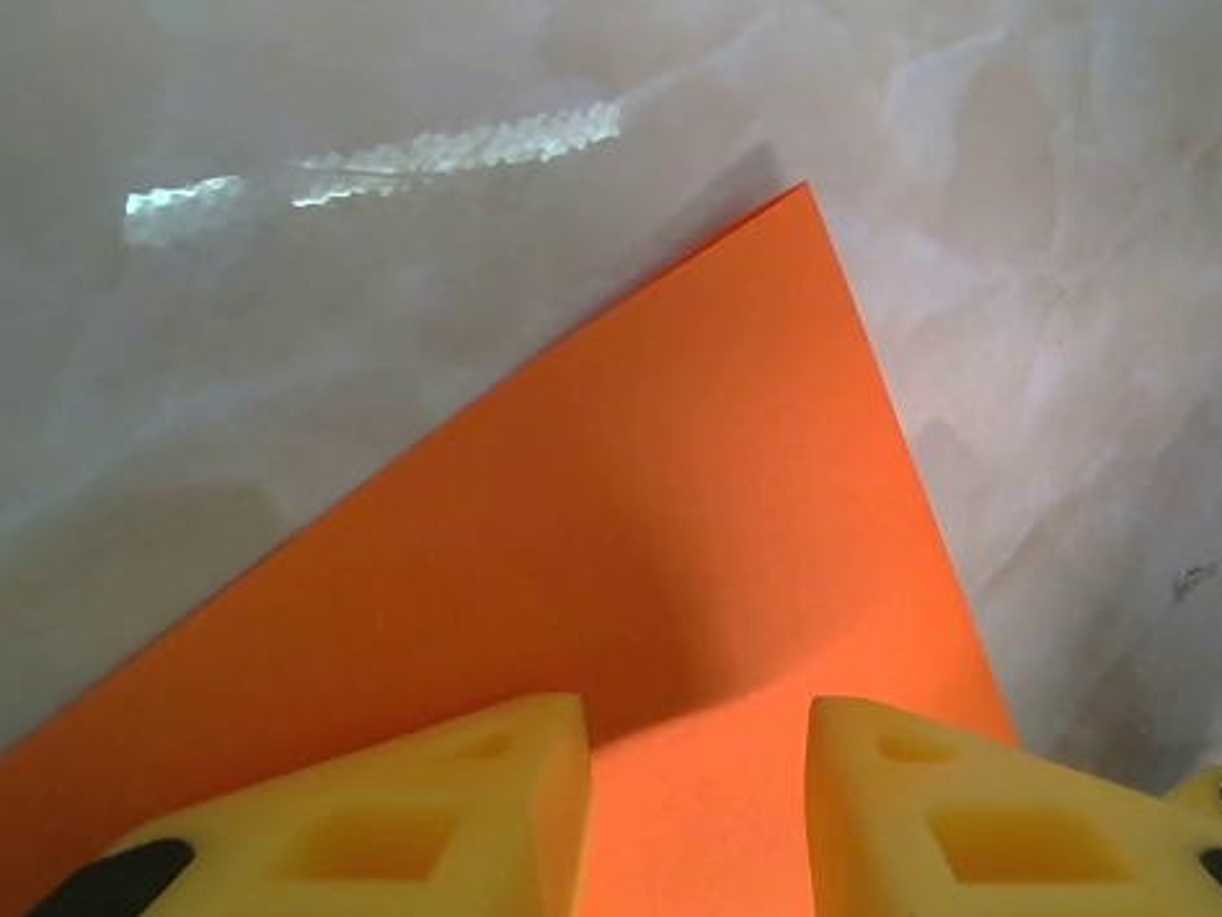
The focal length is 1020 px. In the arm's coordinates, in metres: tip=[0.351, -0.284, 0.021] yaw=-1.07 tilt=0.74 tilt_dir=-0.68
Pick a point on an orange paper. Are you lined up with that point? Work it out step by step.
Orange paper: pixel (652, 517)
Spot straight below the gripper: (657, 717)
Gap right in the picture ≈ 0.000 m
Gap up in the picture ≈ 0.021 m
Picture right, in the arm's axes = (cos(yaw), sin(yaw)) = (cos(-1.07), sin(-1.07)) = (0.480, -0.877)
Picture up, in the arm's axes = (-sin(yaw), cos(yaw)) = (0.877, 0.480)
Move = gap right · picture right + gap up · picture up = 0.000 · (0.480, -0.877) + 0.021 · (0.877, 0.480) = (0.018, 0.010) m
Target = tip + move = (0.351, -0.284) + (0.018, 0.010) = (0.369, -0.274) m
Distance to move = √(0.018² + 0.010²) = 0.021 m
Lined up (within 0.02 m)? 0.021 ≥ 0.02, so no
